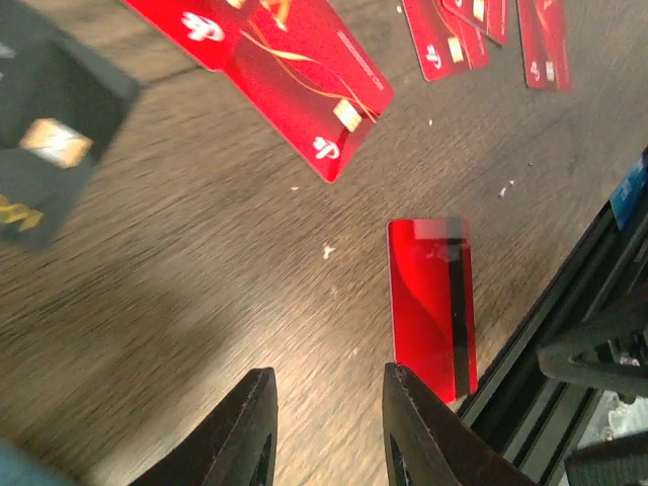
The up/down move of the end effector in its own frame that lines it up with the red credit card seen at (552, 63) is 7.2 cm up.
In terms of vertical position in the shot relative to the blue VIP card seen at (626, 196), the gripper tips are further down.
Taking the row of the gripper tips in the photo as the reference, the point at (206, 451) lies below it.
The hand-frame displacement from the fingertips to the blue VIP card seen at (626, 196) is 26.3 cm right, 3.5 cm down and 26.2 cm forward.
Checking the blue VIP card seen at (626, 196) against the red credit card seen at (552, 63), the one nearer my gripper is the red credit card.
